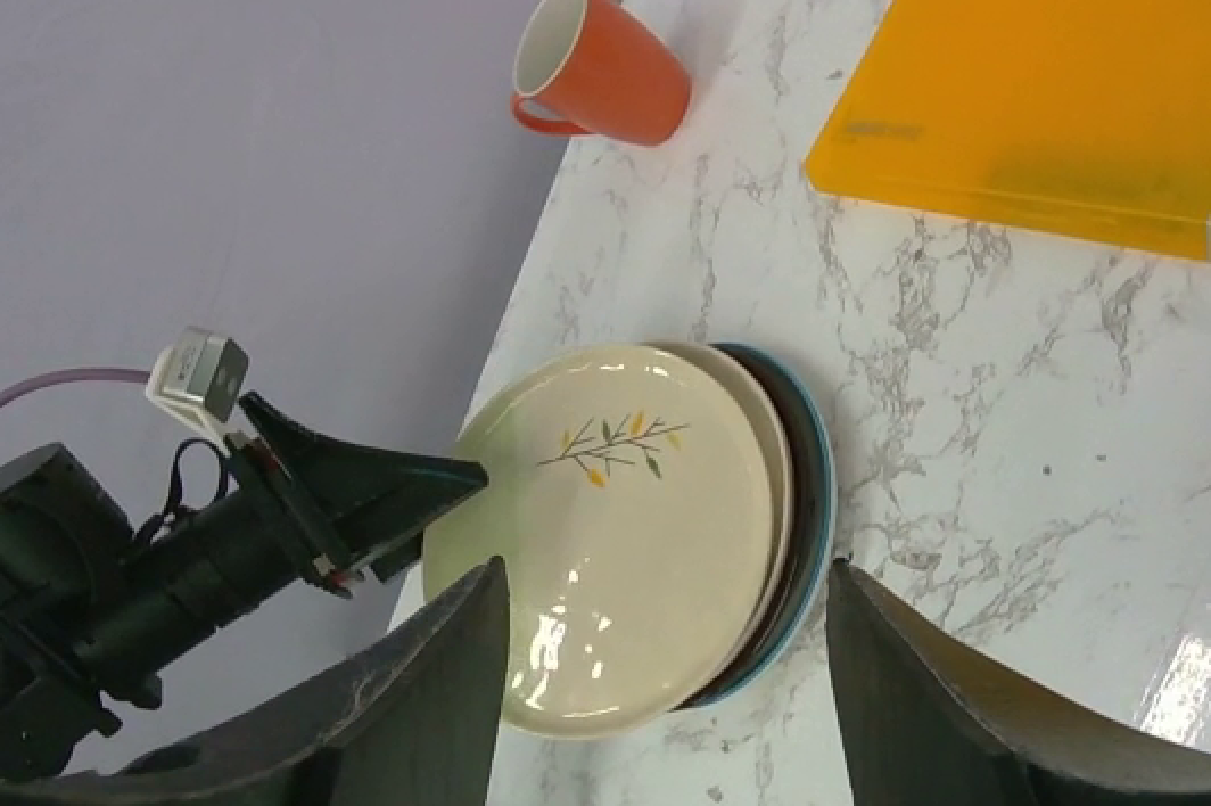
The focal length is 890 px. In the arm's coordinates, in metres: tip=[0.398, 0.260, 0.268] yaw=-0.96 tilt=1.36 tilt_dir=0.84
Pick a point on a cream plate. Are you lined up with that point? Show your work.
Cream plate: pixel (624, 511)
Going straight down, the gripper lands at: (1190, 710)
Gap right in the image ≈ -0.255 m
Gap up in the image ≈ 0.131 m
Image right, in the arm's axes = (cos(yaw), sin(yaw)) = (cos(-0.96), sin(-0.96)) = (0.574, -0.819)
Image up, in the arm's axes = (-sin(yaw), cos(yaw)) = (0.819, 0.574)
Move = gap right × image right + gap up × image up = -0.255 × (0.574, -0.819) + 0.131 × (0.819, 0.574) = (-0.039, 0.284) m
Target = tip + move = (0.398, 0.260) + (-0.039, 0.284) = (0.359, 0.544) m
Length of the move = √((-0.039)² + 0.284²) = 0.287 m
Lined up (within 0.02 m)? 0.287 ≥ 0.02, so no
